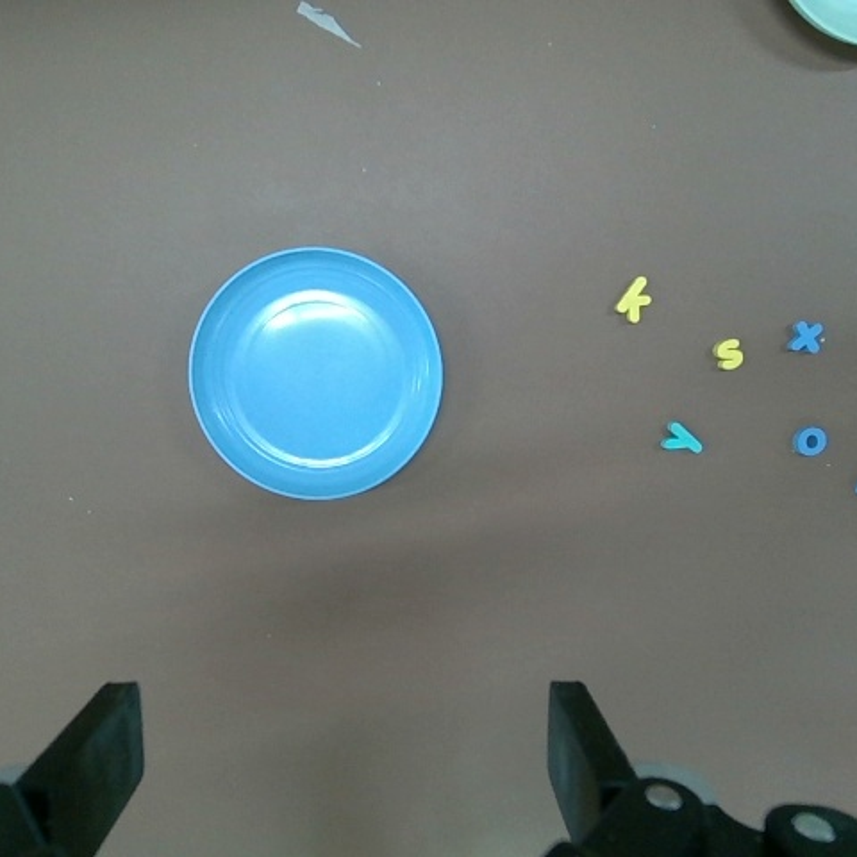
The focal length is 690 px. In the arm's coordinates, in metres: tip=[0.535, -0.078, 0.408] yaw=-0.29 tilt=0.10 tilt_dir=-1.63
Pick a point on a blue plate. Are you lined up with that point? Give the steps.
Blue plate: pixel (316, 356)
Spot straight below the gripper: (367, 420)
Error right in the image ≈ -0.039 m
Error up in the image ≈ 0.053 m
Image right, in the arm's axes = (cos(yaw), sin(yaw)) = (cos(-0.29), sin(-0.29)) = (0.958, -0.286)
Image up, in the arm's axes = (-sin(yaw), cos(yaw)) = (0.286, 0.958)
Move = error right × image right + error up × image up = -0.039 × (0.958, -0.286) + 0.053 × (0.286, 0.958) = (-0.022, 0.062) m
Target = tip + move = (0.535, -0.078) + (-0.022, 0.062) = (0.513, -0.016) m
Length of the move = √((-0.022)² + 0.062²) = 0.066 m
Lined up (within 0.02 m)? 0.066 ≥ 0.02, so no
